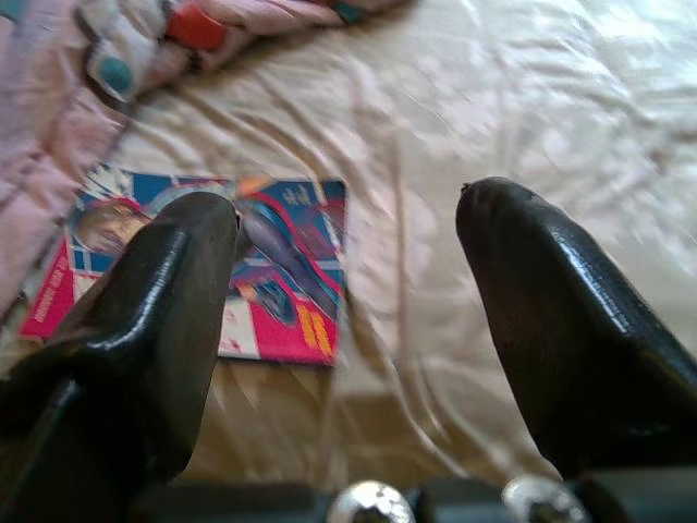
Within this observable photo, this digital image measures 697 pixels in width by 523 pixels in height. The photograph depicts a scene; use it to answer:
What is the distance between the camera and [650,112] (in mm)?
458

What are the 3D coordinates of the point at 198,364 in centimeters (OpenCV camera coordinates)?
(-2.5, 1.8, 7.4)

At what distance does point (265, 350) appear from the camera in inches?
11.61

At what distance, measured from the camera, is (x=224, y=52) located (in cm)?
44.5

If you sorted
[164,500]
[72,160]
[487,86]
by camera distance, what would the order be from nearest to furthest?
1. [164,500]
2. [72,160]
3. [487,86]

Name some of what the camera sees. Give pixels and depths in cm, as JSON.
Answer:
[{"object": "magazine", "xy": [285, 262], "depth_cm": 32.9}]

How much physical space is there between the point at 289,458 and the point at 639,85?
0.532 meters

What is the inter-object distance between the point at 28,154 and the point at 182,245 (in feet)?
1.196

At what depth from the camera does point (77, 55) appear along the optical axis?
1.189 feet

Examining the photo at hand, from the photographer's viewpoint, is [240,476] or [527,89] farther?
[527,89]

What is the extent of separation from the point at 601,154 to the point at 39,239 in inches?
19.57

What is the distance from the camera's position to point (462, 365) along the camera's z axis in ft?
1.003

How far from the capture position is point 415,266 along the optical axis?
0.343 metres

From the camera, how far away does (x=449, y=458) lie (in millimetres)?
287

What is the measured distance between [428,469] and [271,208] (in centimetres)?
22.4

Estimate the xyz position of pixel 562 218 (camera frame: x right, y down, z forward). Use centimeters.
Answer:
(3.6, -0.6, 7.1)

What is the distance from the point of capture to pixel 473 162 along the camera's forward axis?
1.327ft

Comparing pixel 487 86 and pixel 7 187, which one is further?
pixel 487 86
